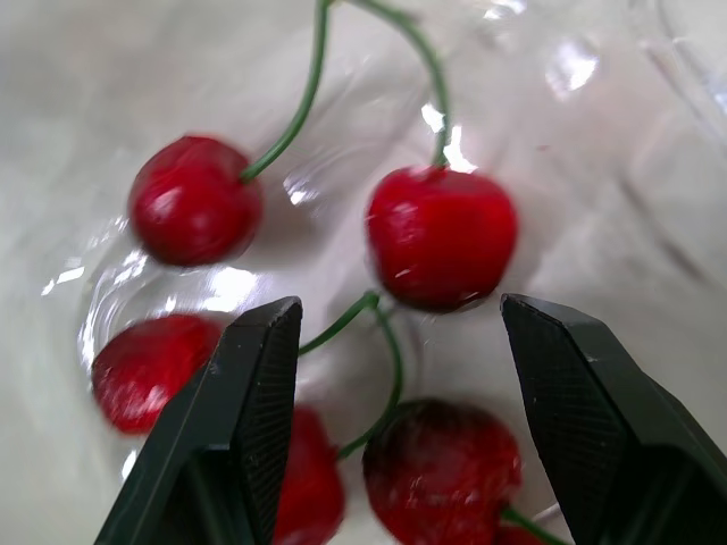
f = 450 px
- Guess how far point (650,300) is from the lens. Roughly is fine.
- Roughly 9cm
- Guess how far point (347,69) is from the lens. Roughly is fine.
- Roughly 11cm
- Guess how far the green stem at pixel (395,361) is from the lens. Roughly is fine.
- Roughly 11cm
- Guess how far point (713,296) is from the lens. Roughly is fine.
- Roughly 9cm
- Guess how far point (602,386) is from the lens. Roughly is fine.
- Roughly 6cm
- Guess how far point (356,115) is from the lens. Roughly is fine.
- Roughly 11cm
